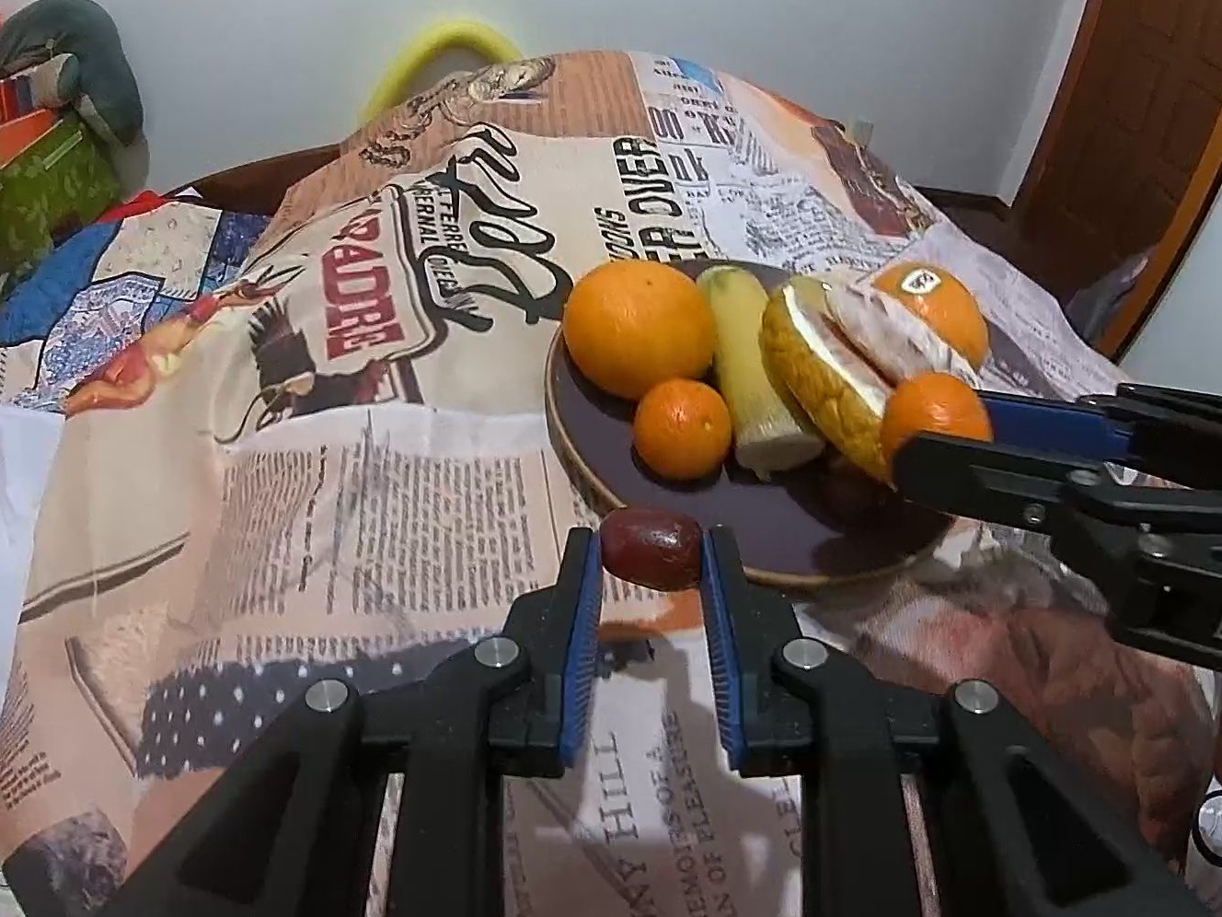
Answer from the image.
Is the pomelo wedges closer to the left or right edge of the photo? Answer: right
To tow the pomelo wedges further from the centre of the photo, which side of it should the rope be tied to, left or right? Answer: right
